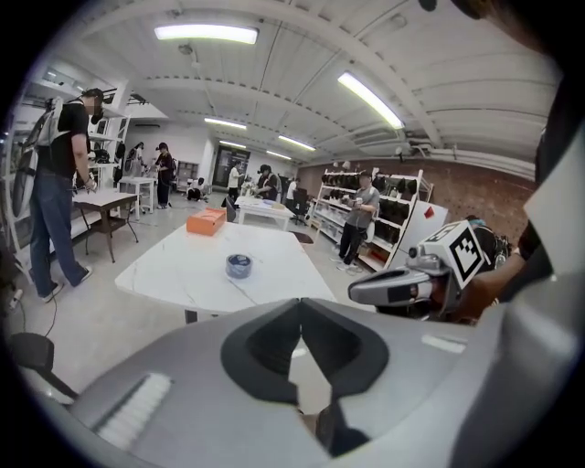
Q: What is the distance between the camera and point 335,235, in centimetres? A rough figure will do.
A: 342
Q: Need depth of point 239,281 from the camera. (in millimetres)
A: 414
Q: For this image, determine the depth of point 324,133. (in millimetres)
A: 3434
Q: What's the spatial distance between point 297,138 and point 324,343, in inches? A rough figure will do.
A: 213
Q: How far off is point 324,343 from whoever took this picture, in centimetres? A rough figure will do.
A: 8
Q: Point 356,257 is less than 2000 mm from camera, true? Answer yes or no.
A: No.
